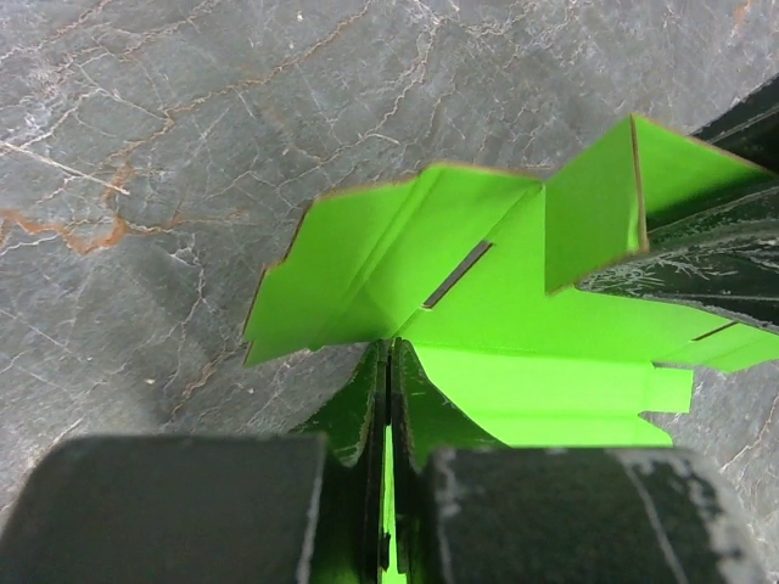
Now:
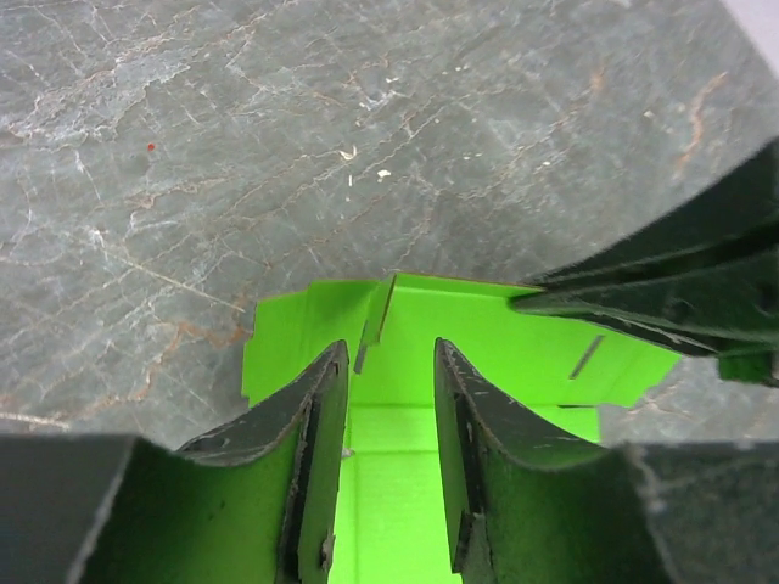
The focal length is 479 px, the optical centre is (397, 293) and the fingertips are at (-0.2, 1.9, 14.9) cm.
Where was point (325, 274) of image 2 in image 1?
[266, 136]
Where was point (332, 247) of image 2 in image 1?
[277, 94]
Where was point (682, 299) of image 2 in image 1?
out of view
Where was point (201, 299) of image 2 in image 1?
[45, 171]
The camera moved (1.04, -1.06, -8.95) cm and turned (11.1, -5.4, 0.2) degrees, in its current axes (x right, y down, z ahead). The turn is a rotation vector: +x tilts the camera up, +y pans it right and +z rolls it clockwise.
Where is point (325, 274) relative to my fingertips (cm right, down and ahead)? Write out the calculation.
Same point in image 1: (266, 136)
Lens distortion: small
Corrected for the turn = (266, 136) rotated by (-11.1, 5.4, -0.2) degrees = (318, 236)
Shift in y = 236 - 274 = -38 px
Pixels from centre = 236 - 293 = -57 px
Depth = (focal length * move down - pixels from centre * move ahead) / shift = (479 * (-1.06) - (-57) * (-8.95)) / (-38) = (-507.74 - 510.15) / (-38) = -1017.89 / (-38) = 26.8 cm
Right of the camera = (x - centre x) * depth / focal length = (325 - 397) * 26.8 / 479 = -4.0 cm
Down from the camera = (y - centre y) * depth / focal length = (274 - 293) * 26.8 / 479 = -1.1 cm
From the fingertips = (right, down, depth) - fingertips = (-4.0, -1.1, 26.8) - (-0.2, 1.9, 14.9) = (-3.8, -3.0, 11.9) cm
Between the fingers? no
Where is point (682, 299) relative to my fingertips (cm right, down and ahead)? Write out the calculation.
Same point in image 1: out of view, so can't triangulate
Depth ~ 14.6 cm
Right of the camera = (x - centre x) * depth / focal length = (682 - 397) * 14.6 / 479 = 8.7 cm
Down from the camera = (y - centre y) * depth / focal length = (299 - 293) * 14.6 / 479 = 0.2 cm
From the fingertips = (right, down, depth) - fingertips = (8.7, 0.2, 14.6) - (-0.2, 1.9, 14.9) = (8.9, -1.7, -0.3) cm
Between the fingers? no
